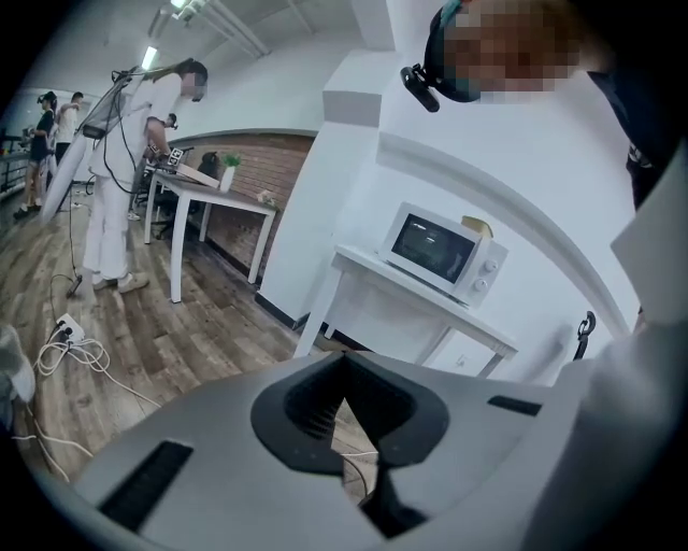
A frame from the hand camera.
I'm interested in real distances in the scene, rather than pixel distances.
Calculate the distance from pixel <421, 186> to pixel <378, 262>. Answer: roughly 29.0 in
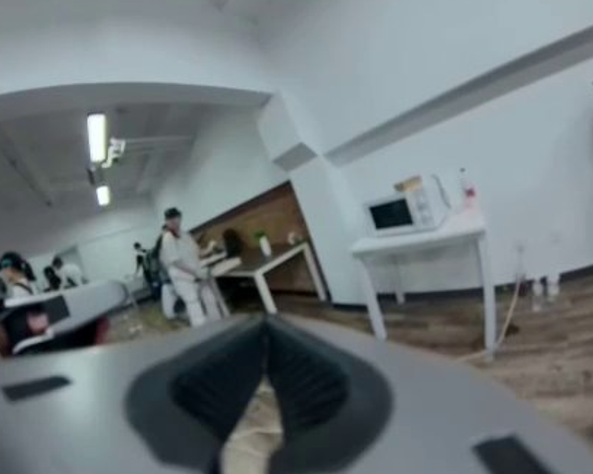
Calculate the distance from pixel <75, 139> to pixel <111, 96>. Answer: roughly 106.7 in
